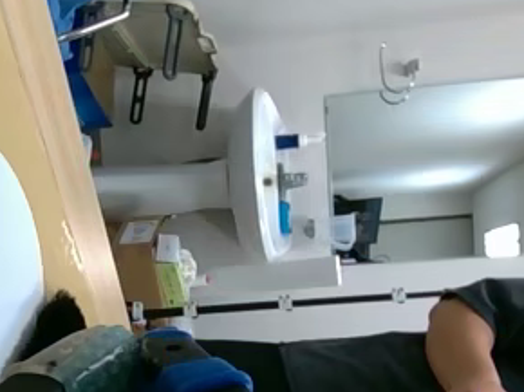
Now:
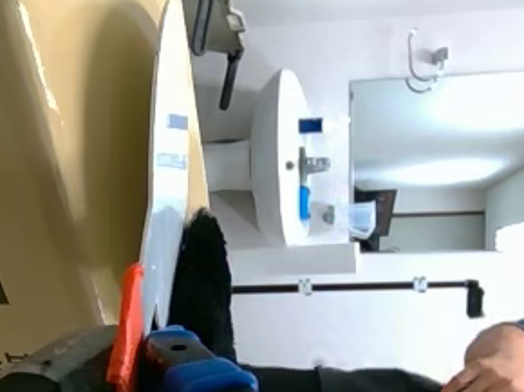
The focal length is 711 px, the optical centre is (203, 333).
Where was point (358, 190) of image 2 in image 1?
[343, 200]
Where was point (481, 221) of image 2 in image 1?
[469, 224]
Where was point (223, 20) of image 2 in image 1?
[194, 43]
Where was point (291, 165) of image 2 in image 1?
[269, 181]
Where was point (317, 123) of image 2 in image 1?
[293, 139]
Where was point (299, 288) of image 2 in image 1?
[279, 304]
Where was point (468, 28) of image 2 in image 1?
[442, 35]
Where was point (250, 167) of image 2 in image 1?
[228, 185]
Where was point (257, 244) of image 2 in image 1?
[238, 261]
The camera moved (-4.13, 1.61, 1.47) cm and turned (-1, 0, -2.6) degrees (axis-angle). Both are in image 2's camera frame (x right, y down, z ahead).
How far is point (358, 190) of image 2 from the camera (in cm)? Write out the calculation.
In image 1: (343, 200)
Lens distortion: small
Without the rotation = (343, 200) rotated by (1, 0, 2.6) degrees = (350, 194)
Shift in x = 350 - 358 = -8 px, too small to triangulate
Estimated depth ≈ 266.7 cm
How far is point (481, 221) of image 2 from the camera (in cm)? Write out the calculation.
In image 1: (469, 224)
Lens distortion: small
Without the rotation = (469, 224) rotated by (1, 0, 2.6) degrees = (475, 223)
Shift in x = 475 - 481 = -6 px, too small to triangulate
Estimated depth ≈ 259.7 cm
